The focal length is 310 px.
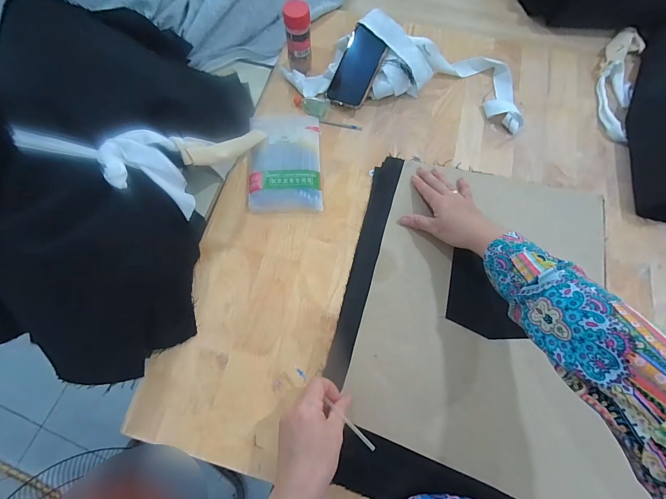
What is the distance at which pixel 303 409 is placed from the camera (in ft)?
1.055

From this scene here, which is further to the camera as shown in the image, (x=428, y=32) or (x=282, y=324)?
(x=428, y=32)

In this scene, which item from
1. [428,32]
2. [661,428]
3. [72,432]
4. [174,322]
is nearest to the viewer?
[661,428]

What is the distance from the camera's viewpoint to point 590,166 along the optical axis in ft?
1.654

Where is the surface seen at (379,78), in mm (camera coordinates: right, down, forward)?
(77, -290, 515)

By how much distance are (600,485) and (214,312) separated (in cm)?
50.7

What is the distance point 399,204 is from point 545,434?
0.346 m

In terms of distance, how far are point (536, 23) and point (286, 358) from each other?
794mm

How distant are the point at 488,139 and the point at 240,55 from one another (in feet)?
1.554

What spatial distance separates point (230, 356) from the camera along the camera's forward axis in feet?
1.332

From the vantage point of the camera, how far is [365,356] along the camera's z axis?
406 mm

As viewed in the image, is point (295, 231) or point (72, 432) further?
point (72, 432)

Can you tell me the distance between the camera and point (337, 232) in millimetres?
463

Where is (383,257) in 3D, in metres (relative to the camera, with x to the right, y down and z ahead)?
(0.072, 0.011, 0.447)

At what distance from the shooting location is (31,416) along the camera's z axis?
39.55 inches

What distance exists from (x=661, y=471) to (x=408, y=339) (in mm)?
231

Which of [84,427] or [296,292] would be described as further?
[84,427]

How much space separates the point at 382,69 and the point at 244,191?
308 mm

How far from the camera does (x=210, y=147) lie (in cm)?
42.7

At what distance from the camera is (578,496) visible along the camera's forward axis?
14.01 inches

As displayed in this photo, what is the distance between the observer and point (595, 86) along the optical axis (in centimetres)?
56.1

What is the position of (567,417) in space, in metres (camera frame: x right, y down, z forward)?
(0.285, 0.206, 0.382)

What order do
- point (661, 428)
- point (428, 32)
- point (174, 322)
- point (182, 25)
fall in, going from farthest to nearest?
point (428, 32) → point (182, 25) → point (174, 322) → point (661, 428)
